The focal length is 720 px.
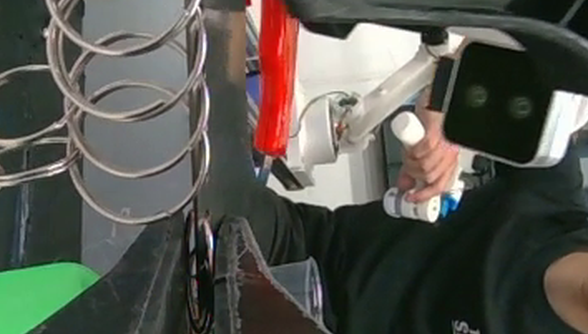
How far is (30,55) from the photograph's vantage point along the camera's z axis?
385 millimetres

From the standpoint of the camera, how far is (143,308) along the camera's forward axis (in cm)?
9.2

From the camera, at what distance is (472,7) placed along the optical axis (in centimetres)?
18.0

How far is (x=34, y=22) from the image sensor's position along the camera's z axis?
390 millimetres

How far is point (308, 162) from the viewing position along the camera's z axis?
114.4cm

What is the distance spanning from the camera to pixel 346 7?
0.154 m

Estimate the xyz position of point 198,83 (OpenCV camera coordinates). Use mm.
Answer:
(-18, -16, 136)

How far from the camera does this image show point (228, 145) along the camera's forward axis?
0.145 meters

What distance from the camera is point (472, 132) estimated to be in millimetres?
283

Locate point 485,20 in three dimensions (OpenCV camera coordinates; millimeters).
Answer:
(47, -36, 181)

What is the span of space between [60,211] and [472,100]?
0.792 ft

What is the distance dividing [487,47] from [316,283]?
0.508 meters

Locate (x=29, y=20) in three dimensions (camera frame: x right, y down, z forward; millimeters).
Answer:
(-147, -81, 385)

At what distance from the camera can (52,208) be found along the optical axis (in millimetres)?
396
